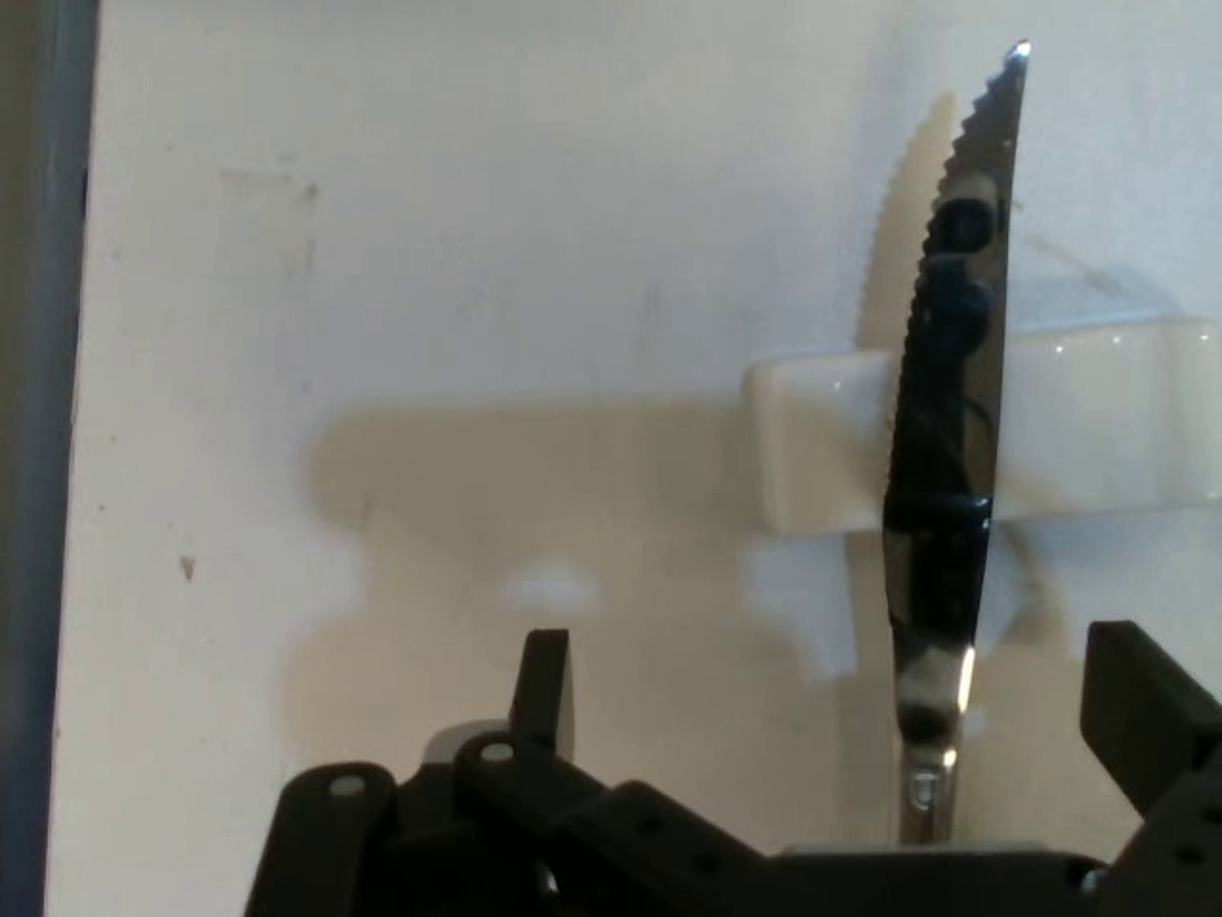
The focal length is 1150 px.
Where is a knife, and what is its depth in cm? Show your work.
Pixel: (940, 495)
Opposite edges: (893, 434), (997, 446)
Size in pixels = √((997 - 893)² + (446 - 434)²) = 105 px
Actual size ≈ 1.7 cm
Distance from the camera = focal length × actual size / size in pixels = 1150 × 1.7 / 105 = 18.6 cm
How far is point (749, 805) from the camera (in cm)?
22.6
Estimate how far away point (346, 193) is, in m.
0.23
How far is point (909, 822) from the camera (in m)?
0.21
